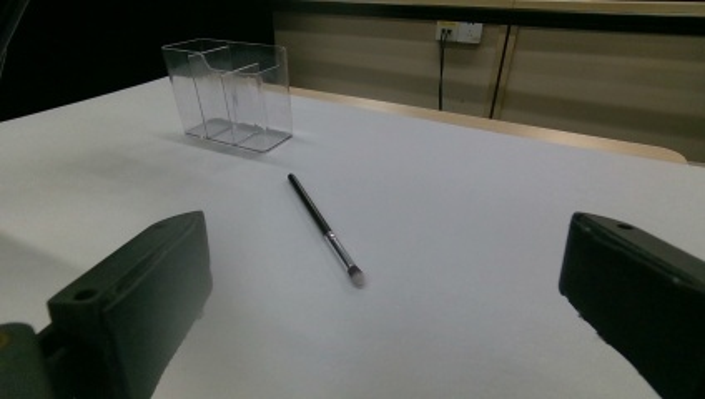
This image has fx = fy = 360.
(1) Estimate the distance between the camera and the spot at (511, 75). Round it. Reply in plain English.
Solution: Estimated at 139 cm.
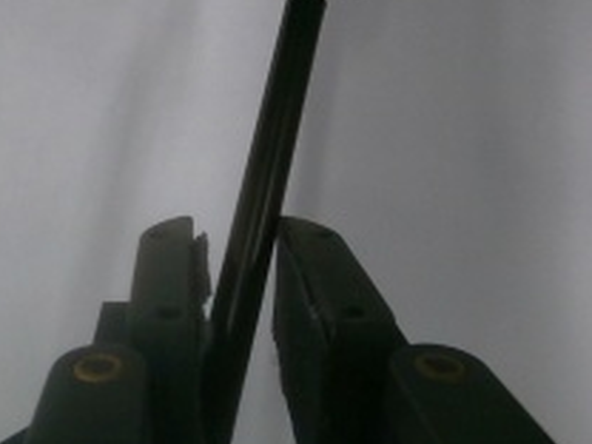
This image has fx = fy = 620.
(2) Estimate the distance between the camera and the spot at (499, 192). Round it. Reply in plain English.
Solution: Estimated at 18 cm.
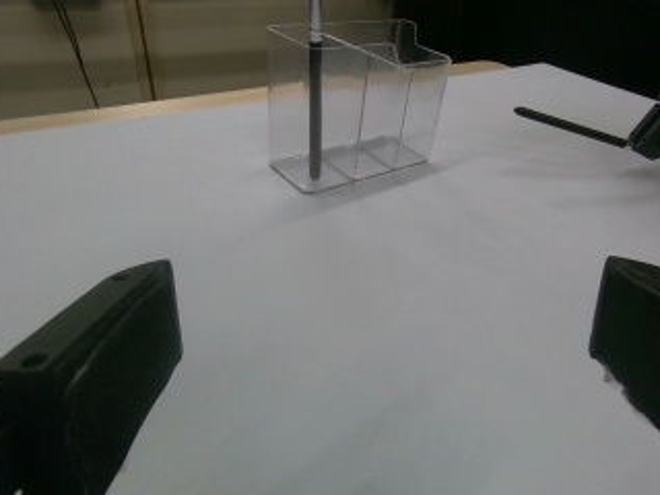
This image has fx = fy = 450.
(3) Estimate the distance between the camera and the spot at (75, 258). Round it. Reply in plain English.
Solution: Estimated at 25 cm.
